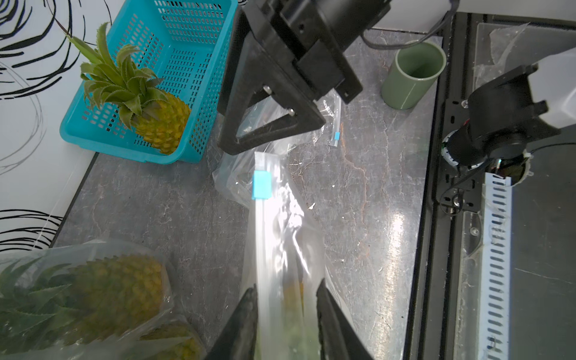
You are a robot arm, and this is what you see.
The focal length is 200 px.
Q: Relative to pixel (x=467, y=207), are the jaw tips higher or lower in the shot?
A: lower
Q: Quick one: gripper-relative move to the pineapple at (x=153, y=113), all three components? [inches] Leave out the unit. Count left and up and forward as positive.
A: (8.1, 1.4, 10.2)
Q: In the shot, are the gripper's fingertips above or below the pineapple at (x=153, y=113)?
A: below
